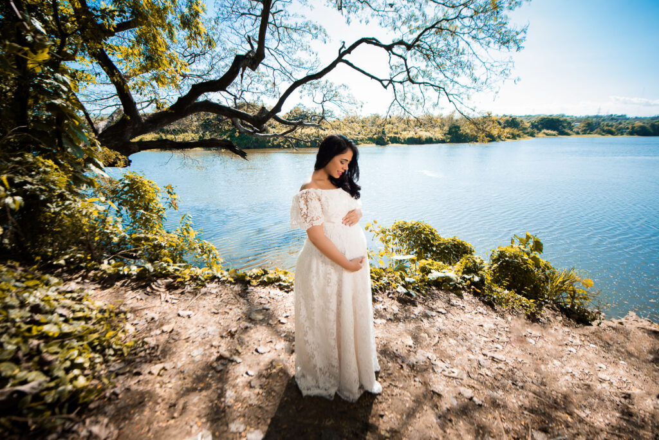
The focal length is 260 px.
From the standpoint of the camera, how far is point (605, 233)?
974 cm

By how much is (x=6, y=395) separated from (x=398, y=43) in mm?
10313

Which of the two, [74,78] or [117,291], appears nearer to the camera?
[117,291]

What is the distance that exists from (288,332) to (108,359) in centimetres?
159

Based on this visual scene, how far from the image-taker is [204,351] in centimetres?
254

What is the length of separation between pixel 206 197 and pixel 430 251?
1309 centimetres

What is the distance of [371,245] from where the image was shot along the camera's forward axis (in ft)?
31.1

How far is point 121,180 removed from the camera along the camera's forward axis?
16.0ft

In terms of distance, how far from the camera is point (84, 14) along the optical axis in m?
4.09

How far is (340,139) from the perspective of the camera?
192 cm

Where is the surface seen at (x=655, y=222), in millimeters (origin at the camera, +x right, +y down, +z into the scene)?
(13433, 93, 10750)

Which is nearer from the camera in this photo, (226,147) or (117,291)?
(117,291)

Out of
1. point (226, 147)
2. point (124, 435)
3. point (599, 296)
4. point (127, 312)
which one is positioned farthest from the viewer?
point (226, 147)

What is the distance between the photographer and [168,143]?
7766 millimetres

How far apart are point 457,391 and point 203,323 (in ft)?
8.74

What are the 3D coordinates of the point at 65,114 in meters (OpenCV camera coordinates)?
(-3.10, -1.23, 3.06)

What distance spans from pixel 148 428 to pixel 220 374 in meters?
0.61

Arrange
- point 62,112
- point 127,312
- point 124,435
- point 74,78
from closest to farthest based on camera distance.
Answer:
point 124,435
point 127,312
point 62,112
point 74,78

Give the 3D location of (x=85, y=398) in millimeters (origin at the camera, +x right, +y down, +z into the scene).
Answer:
(-1586, 1160, 1694)

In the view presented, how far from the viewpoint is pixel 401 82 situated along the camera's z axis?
29.5 feet

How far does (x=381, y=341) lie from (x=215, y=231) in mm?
8650

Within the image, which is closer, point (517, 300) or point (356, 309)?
point (356, 309)

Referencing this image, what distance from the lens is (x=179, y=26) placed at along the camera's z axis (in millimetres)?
6195
